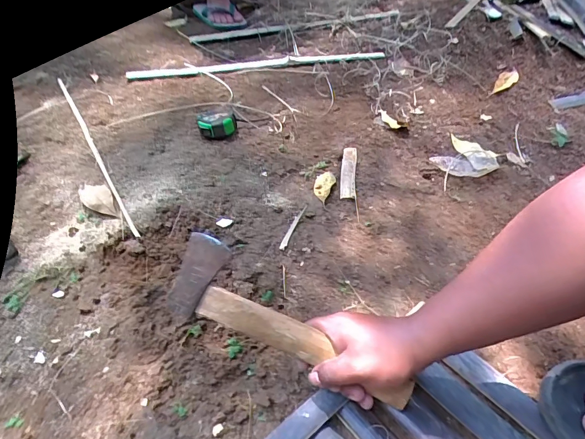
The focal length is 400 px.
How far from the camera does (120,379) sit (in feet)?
1.531

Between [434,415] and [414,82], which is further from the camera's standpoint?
[414,82]

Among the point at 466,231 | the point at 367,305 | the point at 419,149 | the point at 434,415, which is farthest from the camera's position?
the point at 419,149

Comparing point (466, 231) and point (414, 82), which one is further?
point (414, 82)

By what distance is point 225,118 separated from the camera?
811mm

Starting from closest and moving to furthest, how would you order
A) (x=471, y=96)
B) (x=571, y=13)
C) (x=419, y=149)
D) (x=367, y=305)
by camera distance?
(x=367, y=305), (x=419, y=149), (x=471, y=96), (x=571, y=13)

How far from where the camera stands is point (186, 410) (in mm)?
439

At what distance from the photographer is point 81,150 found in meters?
0.808

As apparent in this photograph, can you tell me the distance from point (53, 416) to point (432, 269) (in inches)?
20.03

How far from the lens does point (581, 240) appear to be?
0.289 metres

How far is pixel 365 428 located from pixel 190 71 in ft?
3.063

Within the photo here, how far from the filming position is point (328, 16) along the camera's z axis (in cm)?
125.2

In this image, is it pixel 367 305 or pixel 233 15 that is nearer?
pixel 367 305

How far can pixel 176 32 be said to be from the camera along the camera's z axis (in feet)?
4.088

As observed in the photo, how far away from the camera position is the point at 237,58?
111.4cm

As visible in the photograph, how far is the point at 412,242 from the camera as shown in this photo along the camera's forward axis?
1.981 ft

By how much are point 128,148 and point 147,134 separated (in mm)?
53

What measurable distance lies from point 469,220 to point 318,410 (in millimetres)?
392

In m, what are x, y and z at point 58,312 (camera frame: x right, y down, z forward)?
(-0.318, 0.126, 0.540)

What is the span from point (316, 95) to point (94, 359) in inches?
27.69

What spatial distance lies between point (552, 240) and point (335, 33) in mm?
1070

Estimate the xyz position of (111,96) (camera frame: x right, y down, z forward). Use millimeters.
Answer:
(-440, -298, 964)

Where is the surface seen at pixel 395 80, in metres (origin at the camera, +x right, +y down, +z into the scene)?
(0.254, -0.342, 0.979)
